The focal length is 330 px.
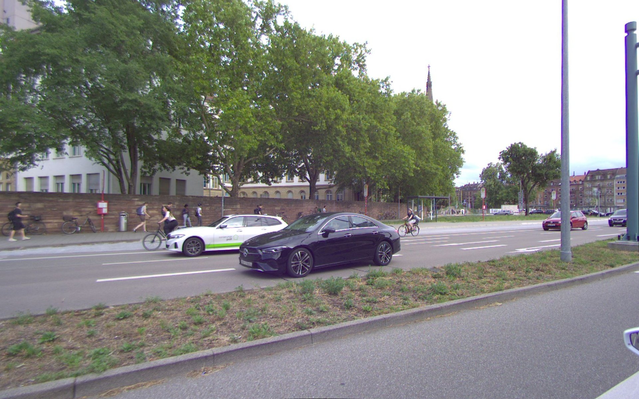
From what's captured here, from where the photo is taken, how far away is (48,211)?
719 inches

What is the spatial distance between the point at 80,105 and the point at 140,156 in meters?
7.75

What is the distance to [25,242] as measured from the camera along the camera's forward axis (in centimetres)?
1400

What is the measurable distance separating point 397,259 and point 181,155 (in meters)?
17.8

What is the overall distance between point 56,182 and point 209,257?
1143 inches

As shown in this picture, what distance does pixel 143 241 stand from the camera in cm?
1578

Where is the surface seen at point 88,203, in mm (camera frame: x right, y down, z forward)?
(-13861, 111, 19414)

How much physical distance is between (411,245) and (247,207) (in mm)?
16406

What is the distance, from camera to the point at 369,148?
3325 cm

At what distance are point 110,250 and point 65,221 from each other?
9.02m

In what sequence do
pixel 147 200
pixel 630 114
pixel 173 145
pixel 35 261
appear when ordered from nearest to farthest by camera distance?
pixel 35 261 → pixel 630 114 → pixel 147 200 → pixel 173 145

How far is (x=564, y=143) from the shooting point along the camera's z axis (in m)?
8.59

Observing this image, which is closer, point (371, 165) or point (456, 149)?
point (371, 165)

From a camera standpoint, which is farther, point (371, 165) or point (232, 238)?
point (371, 165)

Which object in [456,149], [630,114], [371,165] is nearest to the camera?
[630,114]

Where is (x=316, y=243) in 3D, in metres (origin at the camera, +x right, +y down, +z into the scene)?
(-0.12, 0.91, 7.53)

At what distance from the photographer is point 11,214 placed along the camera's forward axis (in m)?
15.1

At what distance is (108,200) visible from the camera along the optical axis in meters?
20.1

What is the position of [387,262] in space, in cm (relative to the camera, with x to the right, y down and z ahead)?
(180, 159, 897)

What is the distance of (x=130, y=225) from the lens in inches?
821

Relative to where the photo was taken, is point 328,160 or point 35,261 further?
point 328,160

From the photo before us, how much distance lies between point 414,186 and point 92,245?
141 ft

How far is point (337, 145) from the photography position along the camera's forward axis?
84.5 ft
